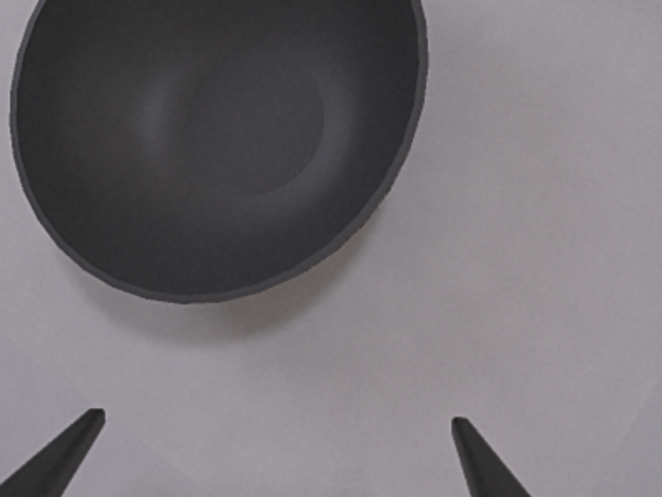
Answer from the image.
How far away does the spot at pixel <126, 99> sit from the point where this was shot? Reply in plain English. 28.4 cm.
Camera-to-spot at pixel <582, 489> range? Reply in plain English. I'd say 23.5 cm.
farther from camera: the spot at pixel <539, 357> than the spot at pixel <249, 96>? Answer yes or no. No.
